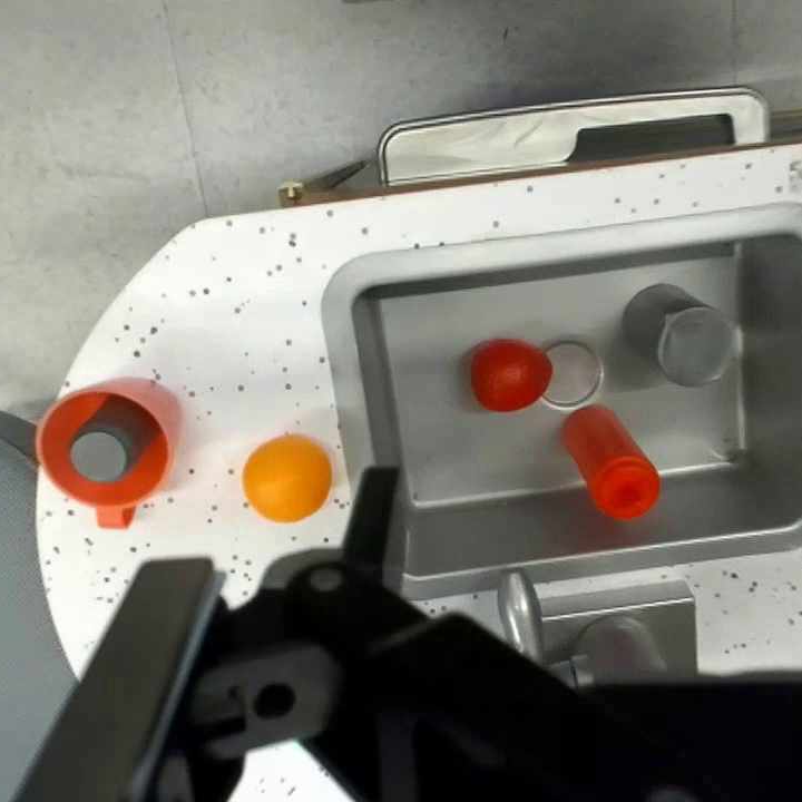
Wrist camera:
check: width of the orange ball < 3 in? -> Yes.
check: width of the grey cylinder < 3 in? -> Yes.
At what distance from the camera does the grey cylinder appear? In inches, please. -> 16.2 in.
If you stretched a string from the red ketchup bottle at (600, 447) straight to the orange-red cup at (162, 407), how long would it be? In inches, please. -> 8.2 in.
